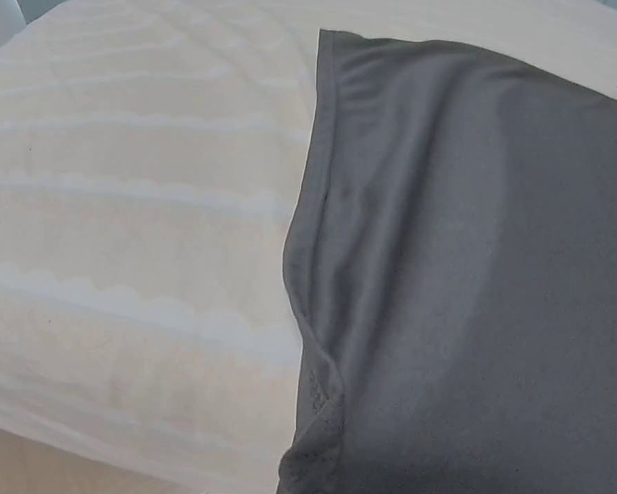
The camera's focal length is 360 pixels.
Query: closer to camera: the surface at (156, 276) or the surface at (438, 71)?
Result: surface at (156, 276)
Query: Taking depth into account, what's the distance between the surface at (322, 314) and the surface at (438, 71) in meters? A rough figure will do.
Result: 0.28
Query: From where this photo was taken, how far away is the surface at (322, 314) in meters? A rough figure will do.
Result: 0.17
Query: I'm trying to figure out if the surface at (332, 17) or the surface at (456, 217) is closer to the camera. Which?
Result: surface at (456, 217)
Query: What is the distance between the surface at (456, 217) and the surface at (156, 276), measured point to point in meters? A rough figure will do.
Result: 0.17
Query: In this picture, how far from the camera is the surface at (343, 185) in meters? A rough figure will do.
Result: 0.22
